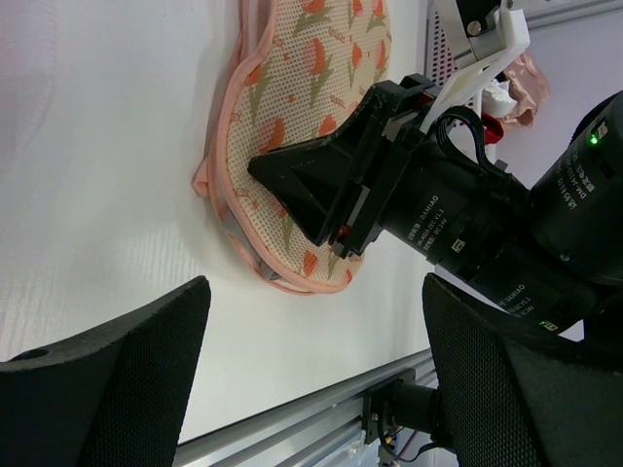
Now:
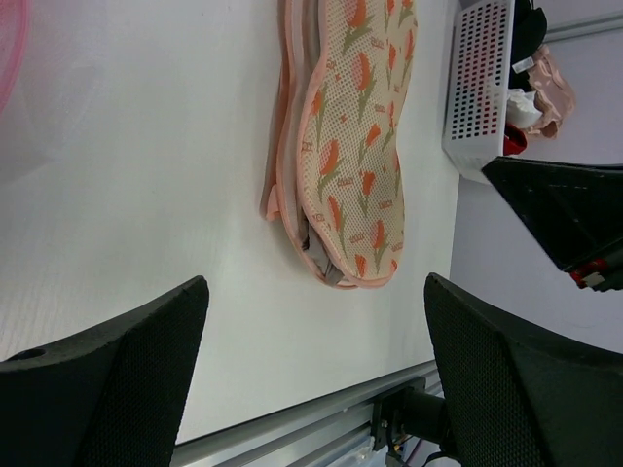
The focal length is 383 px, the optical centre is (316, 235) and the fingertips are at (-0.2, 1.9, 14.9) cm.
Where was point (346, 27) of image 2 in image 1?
[300, 11]
